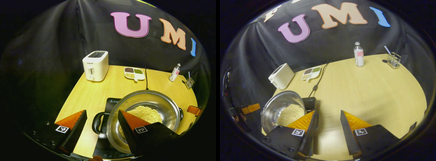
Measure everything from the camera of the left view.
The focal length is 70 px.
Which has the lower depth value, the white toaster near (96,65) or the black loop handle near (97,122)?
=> the black loop handle
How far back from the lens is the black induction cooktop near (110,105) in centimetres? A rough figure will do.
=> roughly 28 cm
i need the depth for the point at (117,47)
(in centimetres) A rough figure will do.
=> roughly 54 cm
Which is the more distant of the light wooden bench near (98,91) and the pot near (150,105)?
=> the light wooden bench
